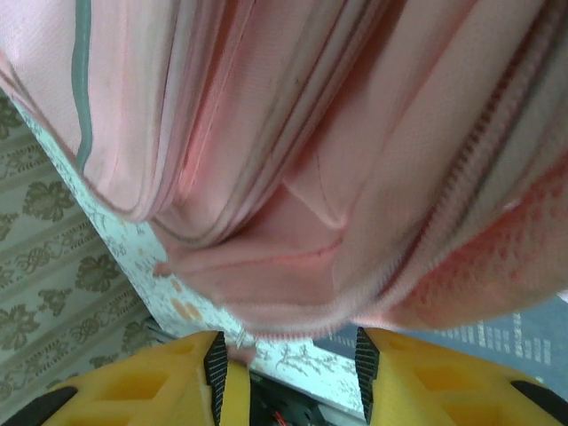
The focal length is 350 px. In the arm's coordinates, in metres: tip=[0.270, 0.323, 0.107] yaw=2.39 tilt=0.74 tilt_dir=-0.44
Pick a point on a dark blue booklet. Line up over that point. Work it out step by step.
Dark blue booklet: at (527, 341)
Where the gripper would land: (421, 203)
Error right in the picture ~ 0.057 m
Error up in the picture ~ -0.048 m
Picture right, in the arm's axes = (cos(yaw), sin(yaw)) = (cos(2.39), sin(2.39)) = (-0.731, 0.683)
Picture up, in the arm's axes = (-sin(yaw), cos(yaw)) = (-0.683, -0.731)
Move = error right * picture right + error up * picture up = 0.057 * (-0.731, 0.683) + (-0.048) * (-0.683, -0.731) = (-0.009, 0.074) m
Goal = tip + move = (0.270, 0.323) + (-0.009, 0.074) = (0.261, 0.397) m
Length of the move = sqrt((-0.009)**2 + 0.074**2) = 0.075 m
Lined up to begin with (within 0.02 m)? 0.075 >= 0.02, so no
